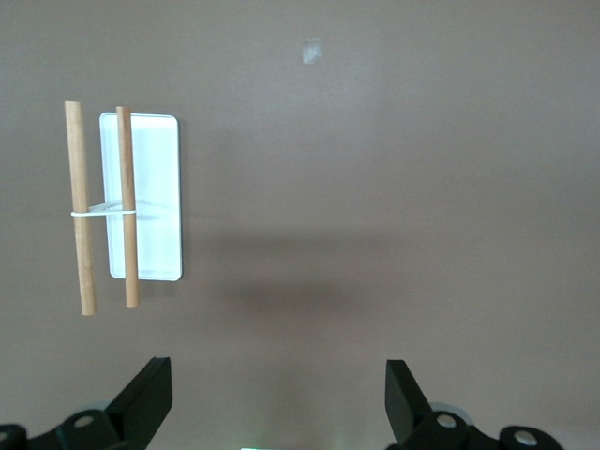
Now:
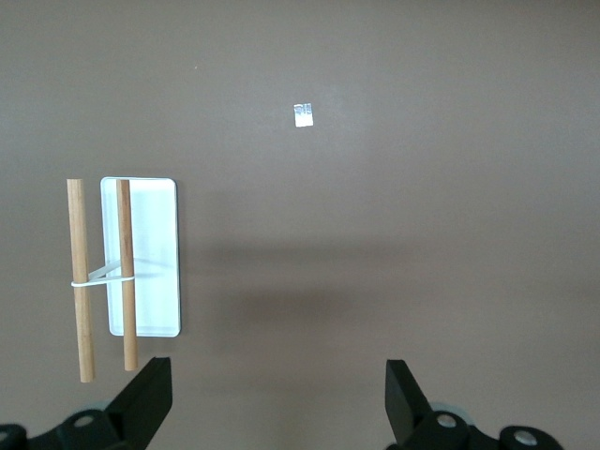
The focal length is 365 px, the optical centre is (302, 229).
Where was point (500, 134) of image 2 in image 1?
[515, 77]
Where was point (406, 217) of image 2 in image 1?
[414, 162]
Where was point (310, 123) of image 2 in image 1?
[319, 60]
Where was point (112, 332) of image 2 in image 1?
[112, 274]
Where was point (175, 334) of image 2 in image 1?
[177, 278]
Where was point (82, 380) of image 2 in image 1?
[84, 313]
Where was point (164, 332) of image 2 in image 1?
[165, 276]
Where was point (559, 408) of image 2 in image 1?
[557, 360]
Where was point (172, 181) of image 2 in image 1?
[174, 118]
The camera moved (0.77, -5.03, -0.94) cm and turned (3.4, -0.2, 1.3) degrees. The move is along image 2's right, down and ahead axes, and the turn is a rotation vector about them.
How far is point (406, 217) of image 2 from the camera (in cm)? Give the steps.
Same point in image 1: (414, 162)
Lens distortion: small
Corrected for the turn = (414, 162) rotated by (-3.4, 0.2, -1.3) degrees = (413, 182)
Parallax in y = 182 - 217 = -35 px
Pixels from centre = 182 - 229 = -47 px
Depth = (focal length × move down - pixels from centre × move ahead) / parallax = (365 × (-5.03) - (-47) × (-0.94)) / (-35) = (-1835.95 - 44.18) / (-35) = -1880.13 / (-35) = 53.7 cm
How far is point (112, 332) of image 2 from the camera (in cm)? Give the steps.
Same point in image 1: (112, 274)
Lens distortion: small
Corrected for the turn = (112, 274) rotated by (-3.4, 0.2, -1.3) degrees = (113, 300)
Parallax in y = 300 - 332 = -32 px
Pixels from centre = 300 - 229 = 71 px
Depth = (focal length × move down - pixels from centre × move ahead) / parallax = (365 × (-5.03) - 71 × (-0.94)) / (-32) = (-1835.95 - (-66.74)) / (-32) = -1769.21 / (-32) = 55.3 cm
